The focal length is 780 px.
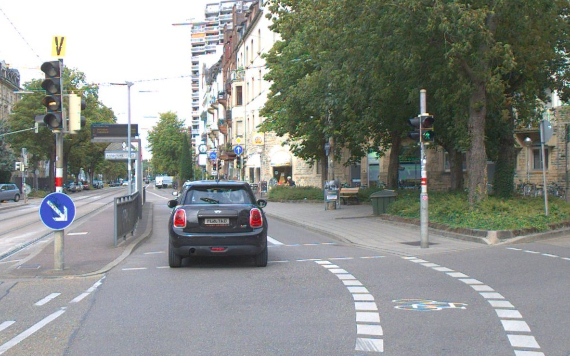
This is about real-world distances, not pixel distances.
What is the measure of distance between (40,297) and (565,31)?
22562mm

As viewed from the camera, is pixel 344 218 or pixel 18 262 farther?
pixel 344 218

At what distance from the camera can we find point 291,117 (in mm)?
43014

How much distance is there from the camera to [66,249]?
1588 cm

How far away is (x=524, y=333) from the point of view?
7966mm

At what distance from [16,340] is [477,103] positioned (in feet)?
55.6

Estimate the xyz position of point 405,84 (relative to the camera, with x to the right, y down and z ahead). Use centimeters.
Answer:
(372, -276, 2446)

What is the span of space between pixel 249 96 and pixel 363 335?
6923cm

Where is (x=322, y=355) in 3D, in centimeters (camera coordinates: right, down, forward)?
(32, 146, 675)

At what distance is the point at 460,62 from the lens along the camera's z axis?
21904 mm

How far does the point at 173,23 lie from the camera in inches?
1336

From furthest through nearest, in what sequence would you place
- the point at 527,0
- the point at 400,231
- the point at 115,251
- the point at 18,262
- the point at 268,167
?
the point at 268,167, the point at 400,231, the point at 527,0, the point at 115,251, the point at 18,262

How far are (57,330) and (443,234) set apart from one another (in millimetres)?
13799

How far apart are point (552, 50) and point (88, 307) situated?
1888 cm

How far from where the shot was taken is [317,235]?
72.4ft

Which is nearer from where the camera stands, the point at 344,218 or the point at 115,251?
the point at 115,251

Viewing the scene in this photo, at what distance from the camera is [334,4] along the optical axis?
737 inches

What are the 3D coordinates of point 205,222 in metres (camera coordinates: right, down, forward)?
(-1.28, 0.69, 12.49)

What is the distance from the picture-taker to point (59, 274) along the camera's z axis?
12200mm

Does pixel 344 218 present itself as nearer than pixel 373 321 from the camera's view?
No

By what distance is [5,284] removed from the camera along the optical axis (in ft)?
36.7

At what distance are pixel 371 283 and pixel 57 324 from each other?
190 inches

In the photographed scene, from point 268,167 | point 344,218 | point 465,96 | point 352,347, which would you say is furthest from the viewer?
point 268,167
